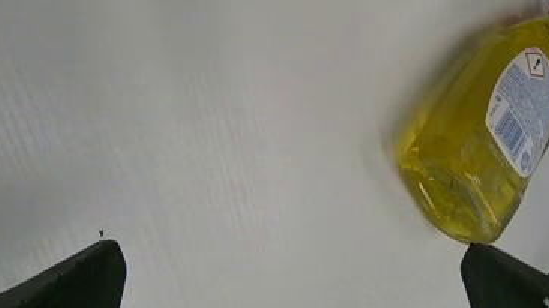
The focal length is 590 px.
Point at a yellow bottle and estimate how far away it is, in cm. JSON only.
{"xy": [471, 149], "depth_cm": 34.0}
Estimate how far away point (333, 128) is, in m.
0.33
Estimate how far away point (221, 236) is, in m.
0.29
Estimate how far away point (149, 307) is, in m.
0.27
